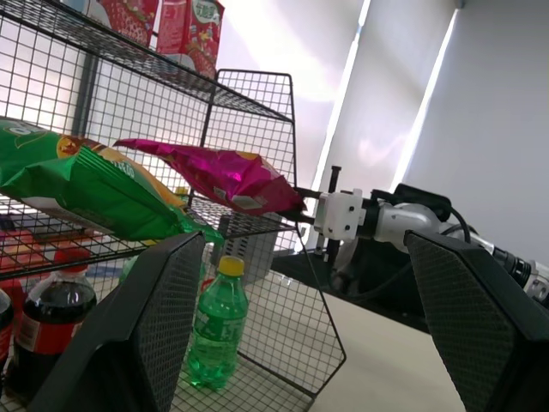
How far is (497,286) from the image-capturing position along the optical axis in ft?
0.22

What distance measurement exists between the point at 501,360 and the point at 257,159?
26.8 centimetres

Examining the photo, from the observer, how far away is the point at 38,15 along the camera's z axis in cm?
26.9

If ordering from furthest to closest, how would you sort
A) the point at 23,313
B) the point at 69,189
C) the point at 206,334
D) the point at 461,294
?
the point at 206,334 → the point at 23,313 → the point at 69,189 → the point at 461,294

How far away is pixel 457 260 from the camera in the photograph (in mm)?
75

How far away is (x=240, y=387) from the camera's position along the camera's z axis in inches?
16.38

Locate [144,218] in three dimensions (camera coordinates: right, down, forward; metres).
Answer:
(-0.078, 0.005, 0.205)

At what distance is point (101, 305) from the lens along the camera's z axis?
0.209 feet

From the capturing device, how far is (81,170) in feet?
0.52

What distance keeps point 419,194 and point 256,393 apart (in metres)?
0.32

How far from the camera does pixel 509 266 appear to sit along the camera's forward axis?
419 mm

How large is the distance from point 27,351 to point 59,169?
9.25 inches

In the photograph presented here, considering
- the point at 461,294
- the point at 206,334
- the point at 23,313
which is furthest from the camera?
the point at 206,334

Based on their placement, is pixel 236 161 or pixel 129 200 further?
pixel 236 161

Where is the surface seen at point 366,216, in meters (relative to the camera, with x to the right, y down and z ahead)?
(0.112, 0.009, 0.398)

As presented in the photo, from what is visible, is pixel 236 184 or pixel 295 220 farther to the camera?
pixel 295 220

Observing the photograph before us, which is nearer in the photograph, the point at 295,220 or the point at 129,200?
the point at 129,200

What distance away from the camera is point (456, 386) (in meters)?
0.08

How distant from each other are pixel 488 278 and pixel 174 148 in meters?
0.26

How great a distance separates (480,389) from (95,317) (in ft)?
0.25

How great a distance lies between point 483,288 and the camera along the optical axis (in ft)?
0.22

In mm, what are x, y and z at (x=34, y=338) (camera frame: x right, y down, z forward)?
(-211, 115, 294)

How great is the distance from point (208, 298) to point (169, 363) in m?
0.33
